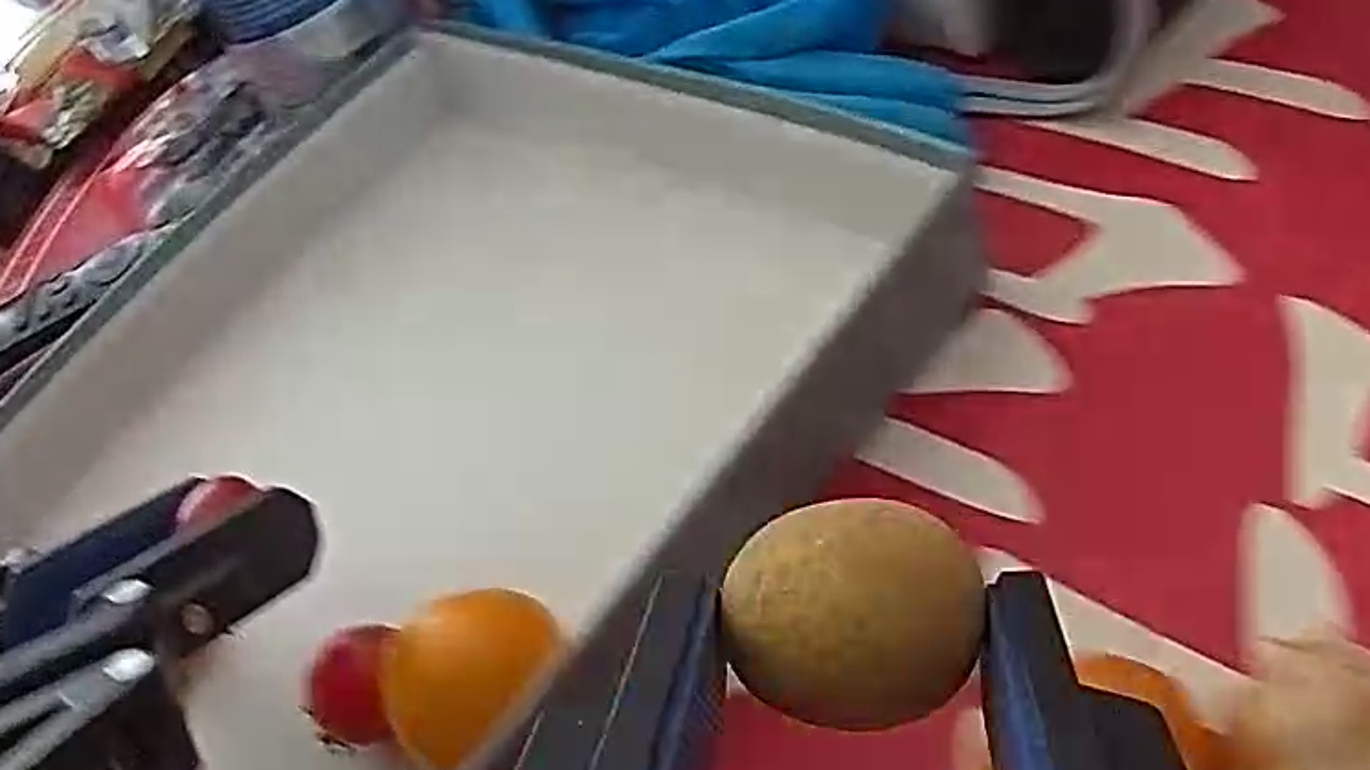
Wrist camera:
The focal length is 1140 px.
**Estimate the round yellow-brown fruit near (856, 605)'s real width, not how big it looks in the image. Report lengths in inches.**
~1.0 in.

